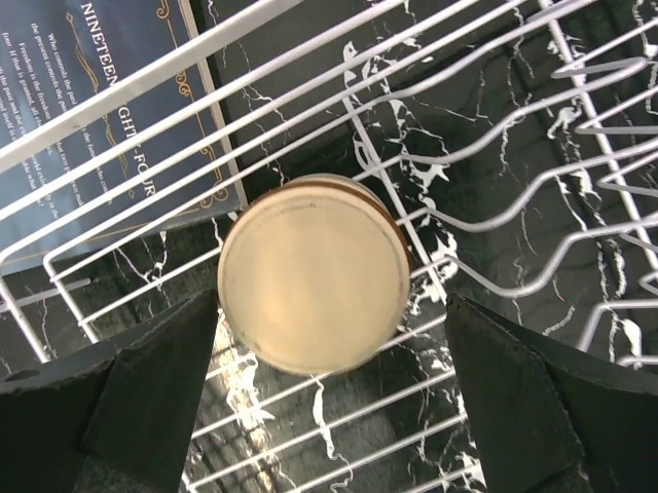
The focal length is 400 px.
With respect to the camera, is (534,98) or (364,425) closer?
(534,98)

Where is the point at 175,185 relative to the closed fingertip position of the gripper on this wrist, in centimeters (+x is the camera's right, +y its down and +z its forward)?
(-8.5, -5.5, 7.1)

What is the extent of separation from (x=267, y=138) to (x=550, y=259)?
17.9 centimetres

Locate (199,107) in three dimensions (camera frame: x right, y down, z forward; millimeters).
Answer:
(-52, -56, 155)

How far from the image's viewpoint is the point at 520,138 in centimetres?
23.2

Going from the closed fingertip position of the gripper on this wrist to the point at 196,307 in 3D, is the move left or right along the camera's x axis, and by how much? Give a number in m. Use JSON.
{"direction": "left", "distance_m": 0.042}

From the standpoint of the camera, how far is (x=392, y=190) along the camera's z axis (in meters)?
0.215

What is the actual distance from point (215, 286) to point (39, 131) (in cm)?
13.7

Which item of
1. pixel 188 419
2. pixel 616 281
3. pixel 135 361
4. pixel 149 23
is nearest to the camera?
pixel 135 361

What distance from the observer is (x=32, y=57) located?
216 mm

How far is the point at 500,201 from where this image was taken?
0.237m

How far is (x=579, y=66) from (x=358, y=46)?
0.125 metres

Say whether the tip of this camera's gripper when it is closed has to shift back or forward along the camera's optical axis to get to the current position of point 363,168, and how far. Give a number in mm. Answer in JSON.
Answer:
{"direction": "forward", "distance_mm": 87}

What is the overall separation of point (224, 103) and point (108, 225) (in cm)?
9.6

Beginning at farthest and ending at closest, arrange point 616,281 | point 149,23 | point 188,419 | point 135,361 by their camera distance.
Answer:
point 616,281 > point 149,23 > point 188,419 > point 135,361

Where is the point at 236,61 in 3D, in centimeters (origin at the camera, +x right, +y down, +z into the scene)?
(-5.5, -11.0, 23.1)

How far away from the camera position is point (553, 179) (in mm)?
234

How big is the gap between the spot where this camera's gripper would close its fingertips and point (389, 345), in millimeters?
110

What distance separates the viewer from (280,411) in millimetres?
257

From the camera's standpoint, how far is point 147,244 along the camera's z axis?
0.247m

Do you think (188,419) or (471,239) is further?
(471,239)

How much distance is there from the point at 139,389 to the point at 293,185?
73 mm

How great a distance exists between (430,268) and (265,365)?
0.119 meters

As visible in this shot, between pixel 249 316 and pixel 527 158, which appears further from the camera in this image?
pixel 527 158

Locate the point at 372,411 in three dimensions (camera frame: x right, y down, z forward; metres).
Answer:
(0.025, 0.102, 0.255)

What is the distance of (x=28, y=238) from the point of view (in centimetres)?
19.8

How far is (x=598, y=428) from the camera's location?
6.3 cm
